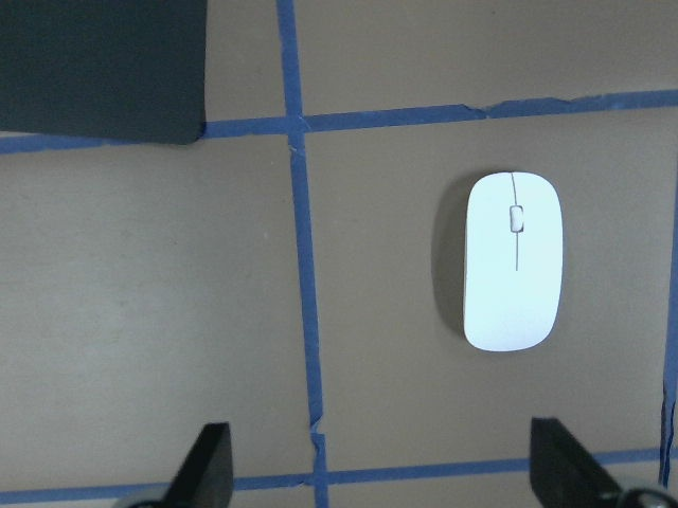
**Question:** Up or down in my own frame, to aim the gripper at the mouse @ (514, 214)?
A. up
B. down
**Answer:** A. up

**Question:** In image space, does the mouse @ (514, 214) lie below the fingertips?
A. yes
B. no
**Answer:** B. no

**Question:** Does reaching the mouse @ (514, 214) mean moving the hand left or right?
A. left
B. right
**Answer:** B. right

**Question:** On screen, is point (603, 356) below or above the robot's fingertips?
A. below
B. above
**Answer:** B. above

